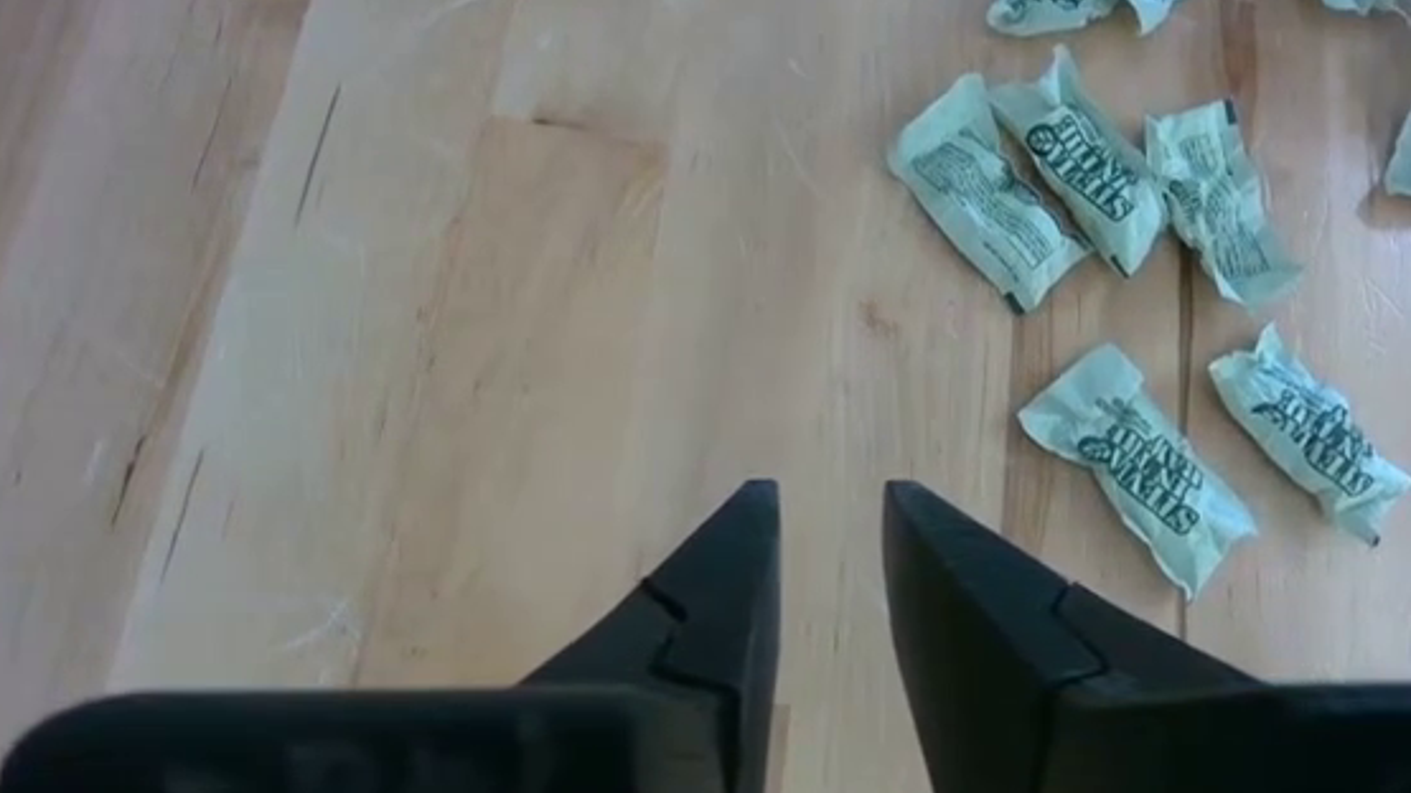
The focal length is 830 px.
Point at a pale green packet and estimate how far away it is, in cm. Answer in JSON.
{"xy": [1089, 161], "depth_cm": 20.5}
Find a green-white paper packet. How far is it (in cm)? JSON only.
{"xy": [1094, 418], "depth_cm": 19.3}
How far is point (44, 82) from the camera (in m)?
0.183
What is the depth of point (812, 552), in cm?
18.1
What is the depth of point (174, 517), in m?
0.167
